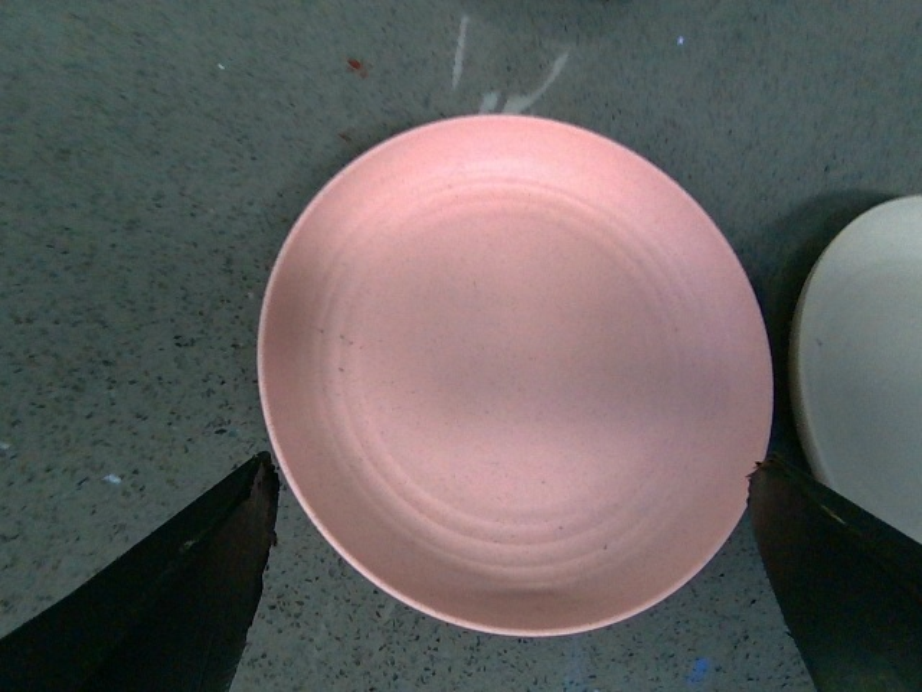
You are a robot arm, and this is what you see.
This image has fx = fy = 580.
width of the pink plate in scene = 221 millimeters
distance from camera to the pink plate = 264 millimeters
